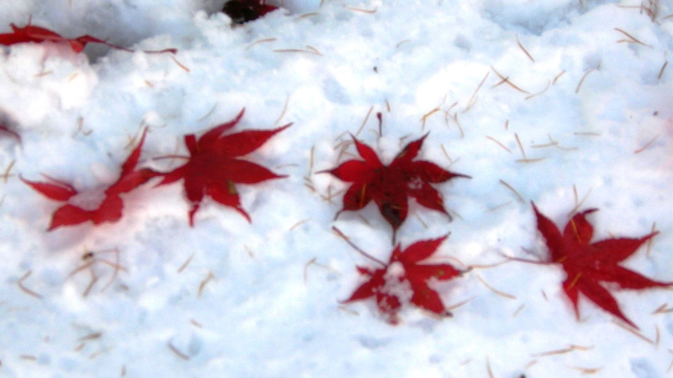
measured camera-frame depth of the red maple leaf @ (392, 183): 0.31 m
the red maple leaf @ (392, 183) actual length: 0.07 m
